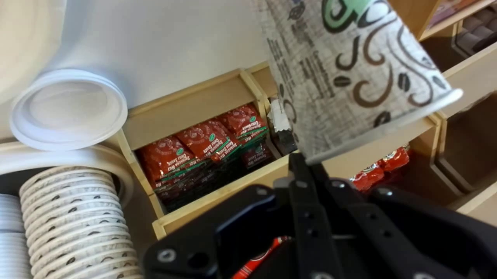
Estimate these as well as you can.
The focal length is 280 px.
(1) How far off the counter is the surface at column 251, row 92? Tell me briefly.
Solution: Its height is 0.040 m.
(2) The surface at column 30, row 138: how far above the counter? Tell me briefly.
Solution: Its height is 0.024 m.
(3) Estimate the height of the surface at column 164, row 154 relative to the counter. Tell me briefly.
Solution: Its height is 0.065 m.
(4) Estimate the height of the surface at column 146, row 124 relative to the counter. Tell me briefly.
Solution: Its height is 0.026 m.
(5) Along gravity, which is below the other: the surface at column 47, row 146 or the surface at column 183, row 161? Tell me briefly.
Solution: It's the surface at column 47, row 146.
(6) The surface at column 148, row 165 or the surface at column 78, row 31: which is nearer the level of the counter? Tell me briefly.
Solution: The surface at column 78, row 31 is lower.
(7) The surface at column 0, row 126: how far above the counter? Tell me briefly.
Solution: It's 0.000 m up.
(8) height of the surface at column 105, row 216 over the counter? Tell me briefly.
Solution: Its height is 0.094 m.
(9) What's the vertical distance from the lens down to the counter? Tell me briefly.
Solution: The camera is at 0.220 m.
